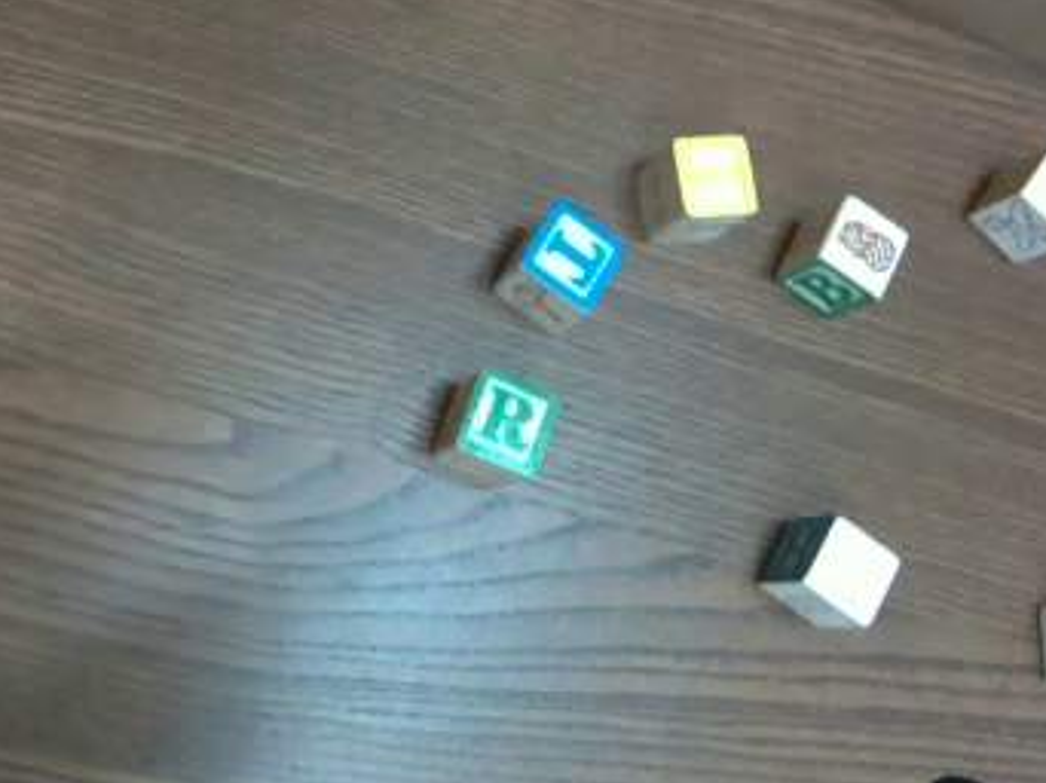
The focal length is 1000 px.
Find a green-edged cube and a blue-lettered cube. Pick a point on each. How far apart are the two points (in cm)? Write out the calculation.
Green-edged cube: at (493, 435), depth ≈ 33.2 cm
Blue-lettered cube: at (555, 279), depth ≈ 34.3 cm
Offset across the image ≈ 5.9 cm
Depth offset = 34.3 - 33.2 = 1.1 cm
Total distance = sqrt(offset across the image^2 + depth offset^2) = sqrt(5.9^2 + 1.1^2) = 6.0 cm
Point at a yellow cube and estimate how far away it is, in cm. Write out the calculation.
Position in the image: (698, 178)
Edges: (639, 199), (754, 179)
Span in pixels = sqrt((754 - 639)^2 + (199 - 179)^2) = 117 px
True span ≈ 4.1 cm
Distance from the camera = focal length * true span / span in pixels = 1000 * 4.1 / 117 = 35.0 cm
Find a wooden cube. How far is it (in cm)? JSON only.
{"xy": [1038, 203], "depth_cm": 39.4}
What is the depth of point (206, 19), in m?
0.361
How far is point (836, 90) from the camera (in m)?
0.416
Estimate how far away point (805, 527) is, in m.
0.372
